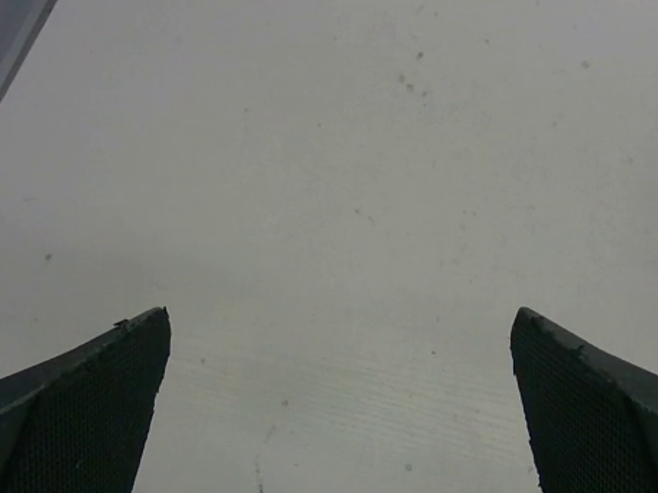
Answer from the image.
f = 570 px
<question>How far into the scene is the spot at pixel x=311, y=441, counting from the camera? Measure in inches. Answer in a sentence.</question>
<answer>I'd say 14.5 inches.</answer>
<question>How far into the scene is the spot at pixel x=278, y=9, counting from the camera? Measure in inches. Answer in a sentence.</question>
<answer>I'd say 20.0 inches.</answer>
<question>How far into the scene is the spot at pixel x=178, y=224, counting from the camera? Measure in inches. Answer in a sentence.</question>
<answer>I'd say 16.5 inches.</answer>
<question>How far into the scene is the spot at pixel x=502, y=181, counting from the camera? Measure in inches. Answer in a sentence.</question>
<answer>I'd say 18.2 inches.</answer>
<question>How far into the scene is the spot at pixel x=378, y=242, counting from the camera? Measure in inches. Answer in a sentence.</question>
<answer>I'd say 16.9 inches.</answer>
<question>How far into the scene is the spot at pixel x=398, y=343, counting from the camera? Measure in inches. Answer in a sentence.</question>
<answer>I'd say 15.8 inches.</answer>
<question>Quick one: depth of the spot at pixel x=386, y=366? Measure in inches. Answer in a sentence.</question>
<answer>It's about 15.5 inches away.</answer>
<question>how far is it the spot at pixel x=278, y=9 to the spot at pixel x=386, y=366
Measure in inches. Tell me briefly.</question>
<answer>About 13.0 inches, straight-line.</answer>
